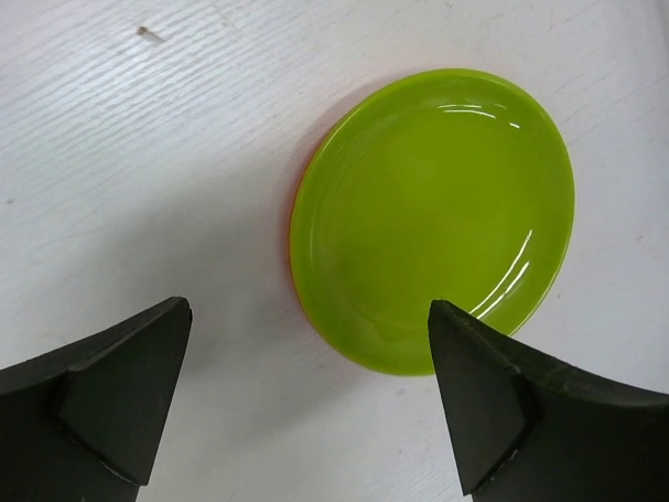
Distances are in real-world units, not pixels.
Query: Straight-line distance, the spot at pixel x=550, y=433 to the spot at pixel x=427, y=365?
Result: 174 mm
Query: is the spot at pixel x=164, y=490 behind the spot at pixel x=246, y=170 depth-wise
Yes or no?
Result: yes
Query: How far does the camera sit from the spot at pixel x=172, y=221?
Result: 192 mm
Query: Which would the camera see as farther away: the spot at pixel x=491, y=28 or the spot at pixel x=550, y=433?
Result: the spot at pixel x=491, y=28
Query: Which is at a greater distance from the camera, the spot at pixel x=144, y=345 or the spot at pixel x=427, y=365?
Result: the spot at pixel x=427, y=365
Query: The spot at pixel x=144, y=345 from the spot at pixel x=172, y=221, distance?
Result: 91 mm
